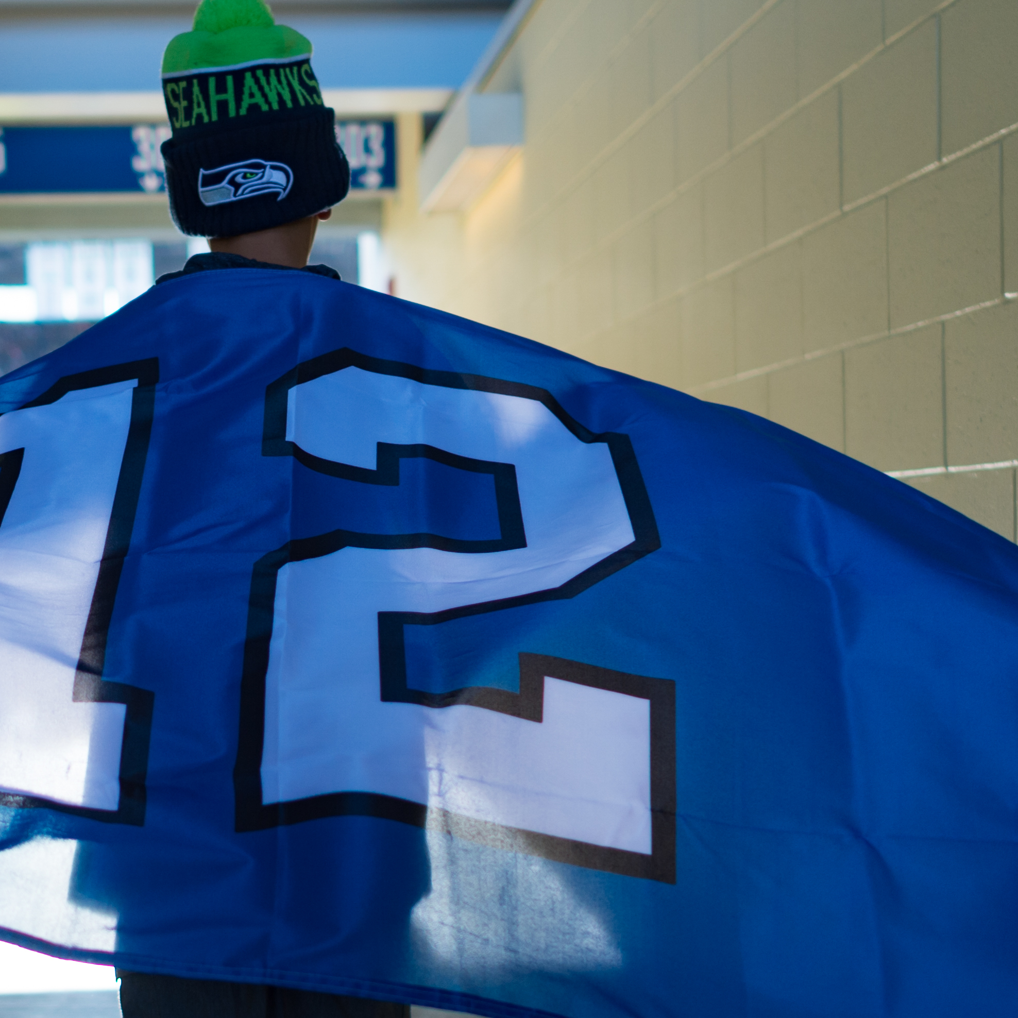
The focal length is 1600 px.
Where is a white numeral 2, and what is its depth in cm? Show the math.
Pixel: (405, 579)
Edges: (375, 361), (517, 844)
Size in pixels = √((517 - 375)² + (844 - 361)²) = 503 px
Physical size ≈ 43.5 cm
Distance from the camera = focal length · physical size / size in pixels = 1600 · 43.5 / 503 = 138.4 cm
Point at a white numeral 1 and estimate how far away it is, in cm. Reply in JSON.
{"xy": [30, 623], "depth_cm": 143.3}
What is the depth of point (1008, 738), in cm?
136.2
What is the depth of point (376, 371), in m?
1.558
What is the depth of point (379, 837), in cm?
132.3
